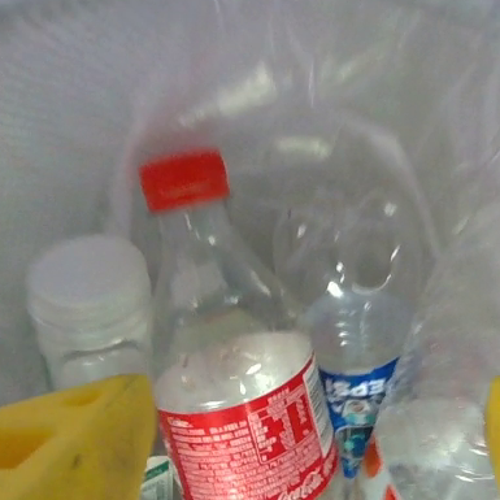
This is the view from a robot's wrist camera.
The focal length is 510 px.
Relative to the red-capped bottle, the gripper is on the right.
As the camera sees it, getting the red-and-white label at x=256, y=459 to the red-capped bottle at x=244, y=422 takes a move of 0.4 cm to the left, 1.3 cm up and 0.2 cm back.
